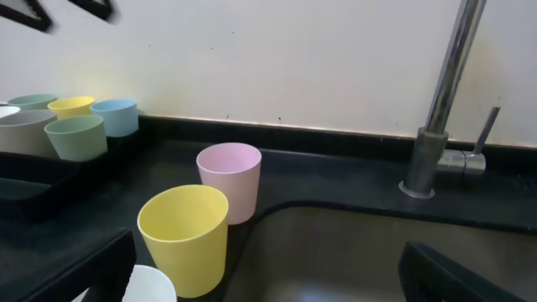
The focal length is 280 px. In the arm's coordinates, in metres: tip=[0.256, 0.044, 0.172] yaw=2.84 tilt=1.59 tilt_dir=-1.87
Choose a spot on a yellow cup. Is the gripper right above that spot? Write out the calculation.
Yellow cup: pixel (183, 215)
Going straight down, the gripper lands: below the image
Gap right in the image ≈ -0.090 m
Gap up in the image ≈ 0.144 m
Image right, in the arm's axes = (cos(yaw), sin(yaw)) = (cos(2.84), sin(2.84)) = (-0.955, 0.297)
Image up, in the arm's axes = (-sin(yaw), cos(yaw)) = (-0.297, -0.955)
Move = gap right × image right + gap up × image up = -0.090 × (-0.955, 0.297) + 0.144 × (-0.297, -0.955) = (0.043, -0.164) m
Target = tip + move = (0.256, 0.044) + (0.043, -0.164) = (0.299, -0.120) m
Length of the move = √(0.043² + (-0.164)²) = 0.170 m
Lined up (within 0.02 m)? 0.170 ≥ 0.02, so no
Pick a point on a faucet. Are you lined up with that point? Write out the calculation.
Faucet: pixel (430, 153)
Going straight down, the gripper lands: below the image
Gap right in the image ≈ 0.206 m
Gap up in the image ≈ 0.254 m
Image right, in the arm's axes = (cos(yaw), sin(yaw)) = (cos(2.84), sin(2.84)) = (-0.955, 0.297)
Image up, in the arm's axes = (-sin(yaw), cos(yaw)) = (-0.297, -0.955)
Move = gap right × image right + gap up × image up = 0.206 × (-0.955, 0.297) + 0.254 × (-0.297, -0.955) = (-0.272, -0.181) m
Target = tip + move = (0.256, 0.044) + (-0.272, -0.181) = (-0.016, -0.137) m
Length of the move = √((-0.272)² + (-0.181)²) = 0.327 m
Lined up (within 0.02 m)? 0.327 ≥ 0.02, so no
